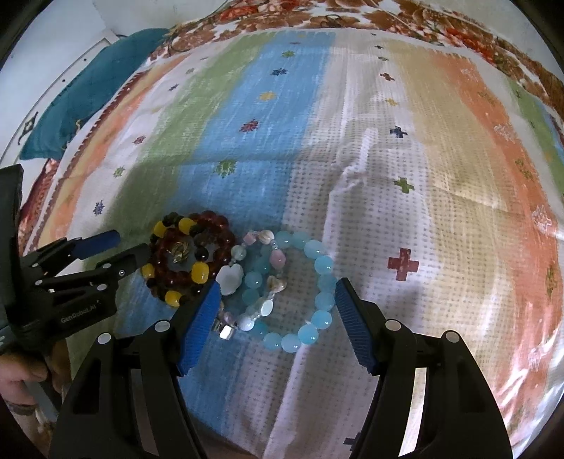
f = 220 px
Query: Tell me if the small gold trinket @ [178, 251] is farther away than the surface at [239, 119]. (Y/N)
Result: N.
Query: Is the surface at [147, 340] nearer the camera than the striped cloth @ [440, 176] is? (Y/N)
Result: Y.
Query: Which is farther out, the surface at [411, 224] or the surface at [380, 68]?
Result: The surface at [380, 68].
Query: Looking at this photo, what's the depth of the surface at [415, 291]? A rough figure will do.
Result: 109 millimetres.
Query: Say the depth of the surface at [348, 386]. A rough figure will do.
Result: 96 millimetres.
